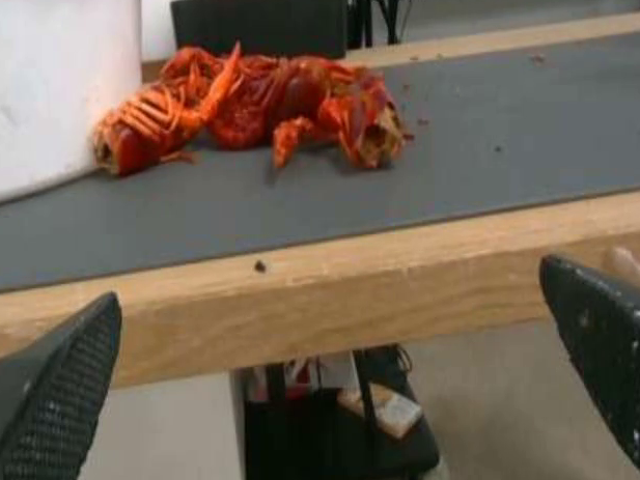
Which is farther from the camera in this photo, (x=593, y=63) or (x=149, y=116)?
(x=593, y=63)

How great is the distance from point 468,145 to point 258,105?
0.375 ft

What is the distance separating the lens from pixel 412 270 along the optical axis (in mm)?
157

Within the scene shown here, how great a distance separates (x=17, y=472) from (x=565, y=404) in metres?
1.478

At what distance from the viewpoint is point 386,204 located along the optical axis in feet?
0.640

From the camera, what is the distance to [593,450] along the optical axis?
122.4cm

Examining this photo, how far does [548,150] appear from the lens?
23.4 cm

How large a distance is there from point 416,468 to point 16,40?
1.051 m

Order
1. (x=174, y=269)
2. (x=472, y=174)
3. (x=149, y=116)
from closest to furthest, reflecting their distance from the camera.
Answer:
(x=174, y=269), (x=472, y=174), (x=149, y=116)

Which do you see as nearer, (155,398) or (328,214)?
(328,214)

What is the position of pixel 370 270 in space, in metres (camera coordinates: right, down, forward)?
(0.015, 0.007, 0.156)

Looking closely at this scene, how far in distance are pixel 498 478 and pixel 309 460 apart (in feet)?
1.429

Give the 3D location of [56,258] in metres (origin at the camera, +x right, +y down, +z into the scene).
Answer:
(-0.099, 0.005, 0.181)

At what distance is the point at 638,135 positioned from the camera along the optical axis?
0.241 meters

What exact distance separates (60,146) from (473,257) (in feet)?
0.685

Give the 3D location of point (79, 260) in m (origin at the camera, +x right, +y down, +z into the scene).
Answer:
(-0.089, 0.006, 0.177)

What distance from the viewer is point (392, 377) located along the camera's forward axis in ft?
4.331

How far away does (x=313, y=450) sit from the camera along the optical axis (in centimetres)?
114.4

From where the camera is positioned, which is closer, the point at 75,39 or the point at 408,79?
the point at 75,39

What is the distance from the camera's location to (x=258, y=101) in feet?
0.926

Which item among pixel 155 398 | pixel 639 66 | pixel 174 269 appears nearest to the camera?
pixel 174 269

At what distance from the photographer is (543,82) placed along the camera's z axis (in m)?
0.375

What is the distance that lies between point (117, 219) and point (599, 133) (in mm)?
227
